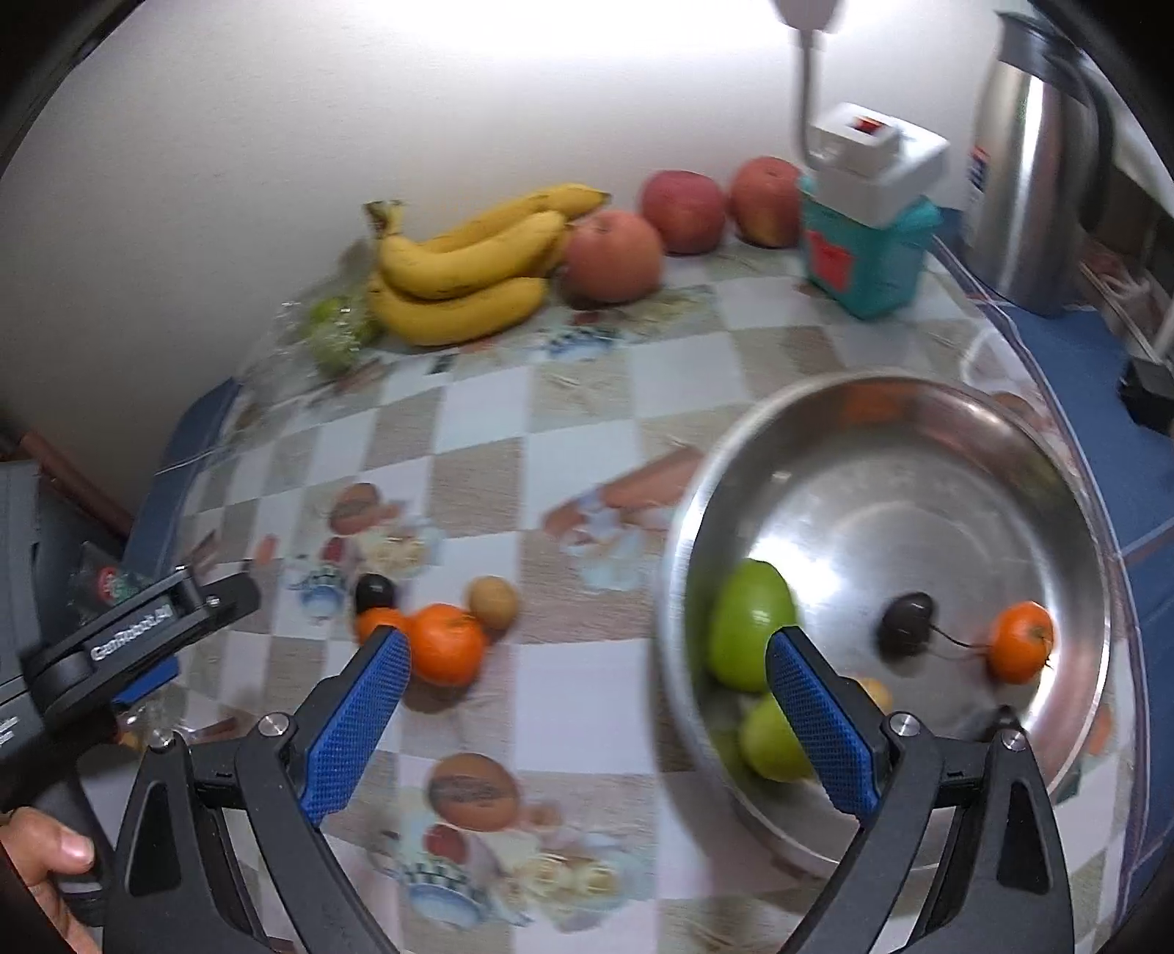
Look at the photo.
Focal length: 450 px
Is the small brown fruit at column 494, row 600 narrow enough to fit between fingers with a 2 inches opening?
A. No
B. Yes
B

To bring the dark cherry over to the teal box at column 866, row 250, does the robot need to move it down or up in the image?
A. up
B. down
A

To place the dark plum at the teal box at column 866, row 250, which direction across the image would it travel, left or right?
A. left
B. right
B

